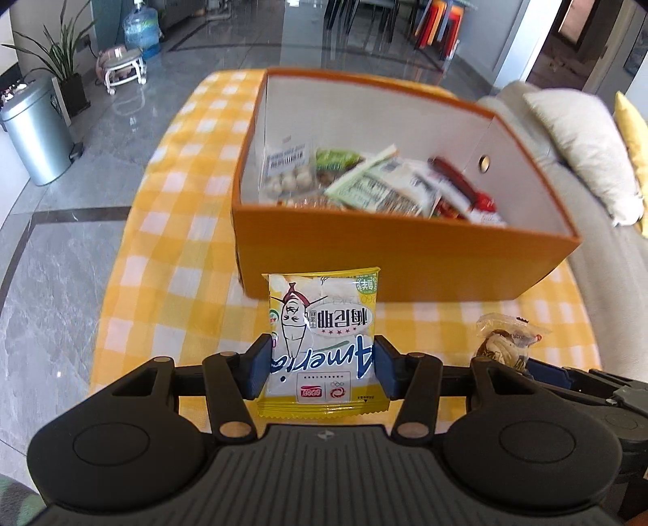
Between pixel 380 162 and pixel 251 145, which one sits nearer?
pixel 251 145

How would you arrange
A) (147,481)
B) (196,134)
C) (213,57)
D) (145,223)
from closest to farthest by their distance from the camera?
(147,481)
(145,223)
(196,134)
(213,57)

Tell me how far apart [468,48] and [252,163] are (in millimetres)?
2816

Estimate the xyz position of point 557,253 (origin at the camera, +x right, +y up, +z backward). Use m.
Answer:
(0.213, 0.016, -0.218)

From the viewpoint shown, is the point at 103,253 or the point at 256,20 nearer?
the point at 103,253

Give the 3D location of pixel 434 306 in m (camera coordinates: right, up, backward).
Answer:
(0.105, -0.034, -0.279)

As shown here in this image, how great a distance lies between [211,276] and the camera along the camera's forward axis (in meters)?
0.262

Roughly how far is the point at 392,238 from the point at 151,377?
6.04 inches

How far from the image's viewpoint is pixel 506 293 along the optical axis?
0.912 ft

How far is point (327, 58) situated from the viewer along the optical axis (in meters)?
1.612

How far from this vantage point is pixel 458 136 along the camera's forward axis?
0.347 meters

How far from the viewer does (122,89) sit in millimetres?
1188

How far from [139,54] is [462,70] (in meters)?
2.487

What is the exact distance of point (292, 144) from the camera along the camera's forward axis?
14.02 inches

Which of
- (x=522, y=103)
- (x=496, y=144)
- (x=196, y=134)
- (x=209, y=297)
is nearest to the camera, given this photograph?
(x=209, y=297)

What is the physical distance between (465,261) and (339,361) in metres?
0.135

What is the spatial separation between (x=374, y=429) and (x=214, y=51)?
222.5cm

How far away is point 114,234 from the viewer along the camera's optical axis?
0.722m

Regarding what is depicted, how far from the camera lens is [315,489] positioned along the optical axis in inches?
1.72

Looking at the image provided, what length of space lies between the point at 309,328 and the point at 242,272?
0.296 feet

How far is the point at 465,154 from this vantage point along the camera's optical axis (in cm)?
37.3

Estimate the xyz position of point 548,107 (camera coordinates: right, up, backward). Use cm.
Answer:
(55.2, 40.5, -51.0)

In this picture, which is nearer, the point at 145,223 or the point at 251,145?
the point at 251,145
